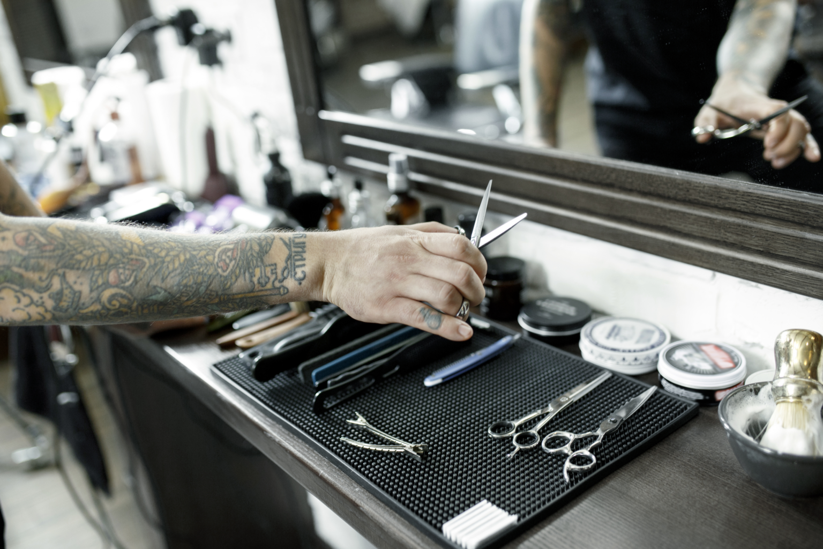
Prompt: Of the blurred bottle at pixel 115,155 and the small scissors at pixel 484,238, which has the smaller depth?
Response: the small scissors

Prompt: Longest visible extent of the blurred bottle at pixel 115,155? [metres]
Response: 0.151 metres

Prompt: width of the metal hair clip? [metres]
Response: 0.018 metres

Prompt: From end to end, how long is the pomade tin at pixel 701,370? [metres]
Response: 0.092 metres

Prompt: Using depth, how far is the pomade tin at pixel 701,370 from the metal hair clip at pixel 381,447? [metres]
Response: 0.343 metres

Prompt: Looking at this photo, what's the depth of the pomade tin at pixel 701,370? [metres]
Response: 0.949 metres

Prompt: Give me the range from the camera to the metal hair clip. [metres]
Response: 0.903 metres

